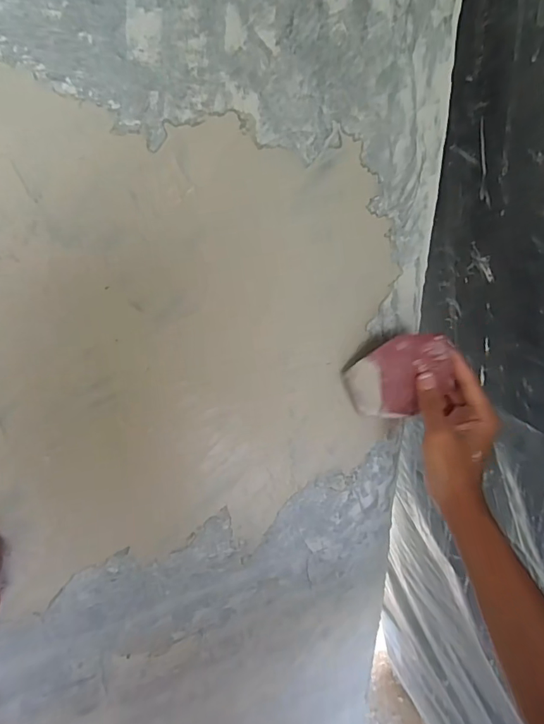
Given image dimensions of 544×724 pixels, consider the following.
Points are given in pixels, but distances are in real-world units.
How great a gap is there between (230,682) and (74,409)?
43.3 centimetres

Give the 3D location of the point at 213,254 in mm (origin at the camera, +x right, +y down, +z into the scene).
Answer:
(-44, -81, 332)

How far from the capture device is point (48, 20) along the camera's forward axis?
241mm

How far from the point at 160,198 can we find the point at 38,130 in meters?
0.078

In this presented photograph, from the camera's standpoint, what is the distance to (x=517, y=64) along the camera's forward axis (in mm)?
340

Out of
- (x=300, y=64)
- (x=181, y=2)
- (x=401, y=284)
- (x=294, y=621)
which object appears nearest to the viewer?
(x=181, y=2)

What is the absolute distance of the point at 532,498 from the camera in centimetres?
52.6

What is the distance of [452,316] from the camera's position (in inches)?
19.92

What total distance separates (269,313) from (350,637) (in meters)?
0.521

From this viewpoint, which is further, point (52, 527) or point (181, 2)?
point (52, 527)

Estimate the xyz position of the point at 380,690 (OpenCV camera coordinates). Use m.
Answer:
(0.354, 1.074, 1.442)

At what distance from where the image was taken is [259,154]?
1.043 feet

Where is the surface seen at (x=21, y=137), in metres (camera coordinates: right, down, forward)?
(-0.144, -0.129, 0.254)

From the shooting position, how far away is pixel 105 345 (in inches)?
12.68

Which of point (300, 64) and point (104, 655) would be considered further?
point (104, 655)

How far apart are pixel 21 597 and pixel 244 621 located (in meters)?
0.250

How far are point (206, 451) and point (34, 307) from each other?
0.186m

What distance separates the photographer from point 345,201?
0.360 metres

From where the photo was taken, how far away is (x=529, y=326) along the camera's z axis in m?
0.434

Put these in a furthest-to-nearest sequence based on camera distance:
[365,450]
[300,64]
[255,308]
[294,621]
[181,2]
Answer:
[294,621] > [365,450] > [255,308] > [300,64] > [181,2]

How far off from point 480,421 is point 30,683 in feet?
1.577

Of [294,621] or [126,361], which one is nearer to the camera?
[126,361]

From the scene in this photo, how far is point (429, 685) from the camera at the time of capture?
1.131 meters
